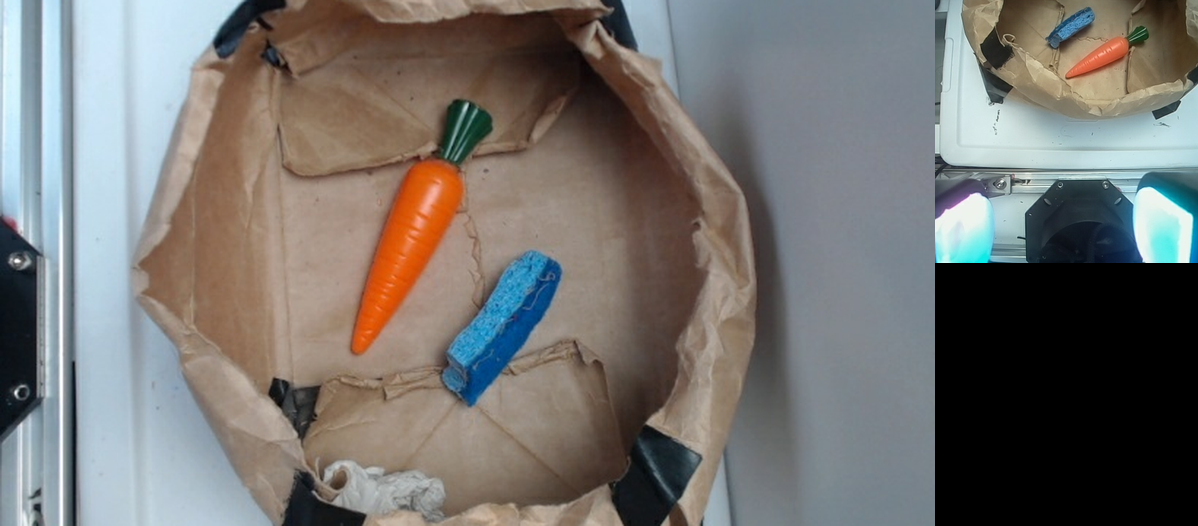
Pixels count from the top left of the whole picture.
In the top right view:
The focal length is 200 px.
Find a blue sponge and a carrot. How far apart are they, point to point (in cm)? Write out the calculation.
Blue sponge: at (1070, 26), depth ≈ 25.8 cm
Carrot: at (1102, 56), depth ≈ 26.7 cm
Offset across the image ≈ 5.7 cm
Depth offset = 26.7 - 25.8 = 0.9 cm
Straight-line distance = √(offset across the image² + depth offset²) = √(5.7² + 0.9²) = 5.8 cm
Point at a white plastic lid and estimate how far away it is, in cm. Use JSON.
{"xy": [1077, 136], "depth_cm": 28.0}
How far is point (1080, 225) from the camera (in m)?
0.20
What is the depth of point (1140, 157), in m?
0.28
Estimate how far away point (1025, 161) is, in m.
0.28
